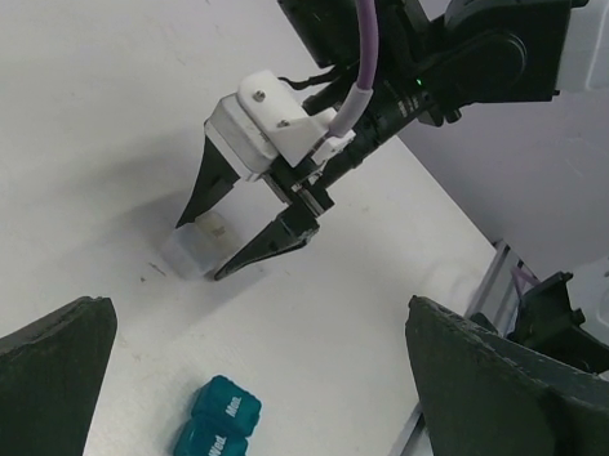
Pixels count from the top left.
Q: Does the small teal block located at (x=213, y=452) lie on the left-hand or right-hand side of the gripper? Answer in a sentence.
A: In this image, the small teal block located at (x=213, y=452) sits on the gripper's left.
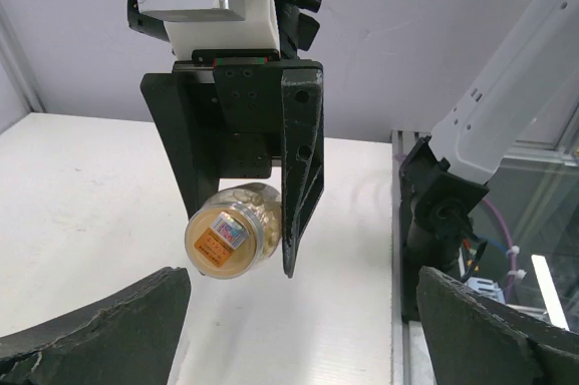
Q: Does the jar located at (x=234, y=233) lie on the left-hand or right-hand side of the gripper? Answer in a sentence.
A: In this image, the jar located at (x=234, y=233) sits on the gripper's left.
